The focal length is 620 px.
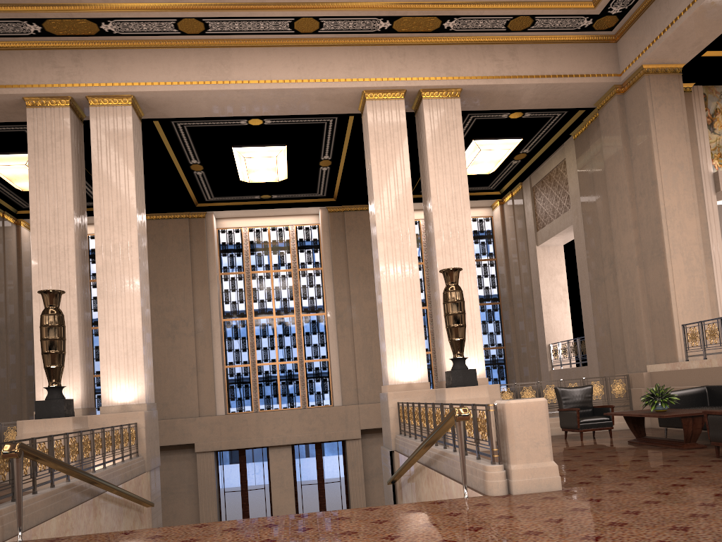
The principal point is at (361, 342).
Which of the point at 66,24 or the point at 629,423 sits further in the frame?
the point at 66,24

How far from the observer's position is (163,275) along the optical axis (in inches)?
672

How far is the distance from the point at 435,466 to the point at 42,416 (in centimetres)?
548

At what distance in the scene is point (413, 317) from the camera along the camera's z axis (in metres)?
10.9

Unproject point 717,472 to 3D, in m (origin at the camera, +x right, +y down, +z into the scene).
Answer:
(3.28, 1.20, 5.71)

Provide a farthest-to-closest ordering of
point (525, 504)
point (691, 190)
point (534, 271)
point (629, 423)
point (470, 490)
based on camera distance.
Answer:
point (534, 271)
point (691, 190)
point (629, 423)
point (470, 490)
point (525, 504)

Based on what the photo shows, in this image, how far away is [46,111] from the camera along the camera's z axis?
10.5m

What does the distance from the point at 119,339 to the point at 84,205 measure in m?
2.62

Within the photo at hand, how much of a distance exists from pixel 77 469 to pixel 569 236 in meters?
12.7

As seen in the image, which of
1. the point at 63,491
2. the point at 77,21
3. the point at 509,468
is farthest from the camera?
the point at 77,21

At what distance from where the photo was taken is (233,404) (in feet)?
57.7

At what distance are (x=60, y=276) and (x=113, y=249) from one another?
3.16 ft

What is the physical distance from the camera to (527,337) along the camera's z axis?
1724cm

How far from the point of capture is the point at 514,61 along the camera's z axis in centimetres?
1131

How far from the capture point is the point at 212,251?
683 inches

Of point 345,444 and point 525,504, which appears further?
point 345,444

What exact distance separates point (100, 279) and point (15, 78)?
11.9 ft

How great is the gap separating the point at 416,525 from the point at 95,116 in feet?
30.8

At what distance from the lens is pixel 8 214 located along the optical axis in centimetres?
1622

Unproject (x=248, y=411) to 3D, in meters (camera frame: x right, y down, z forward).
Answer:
(-3.19, 1.97, 17.61)

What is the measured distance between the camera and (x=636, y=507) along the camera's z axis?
448 centimetres

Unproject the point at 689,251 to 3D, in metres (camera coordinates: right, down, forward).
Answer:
(5.69, -1.57, 10.75)

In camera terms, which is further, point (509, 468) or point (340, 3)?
point (340, 3)
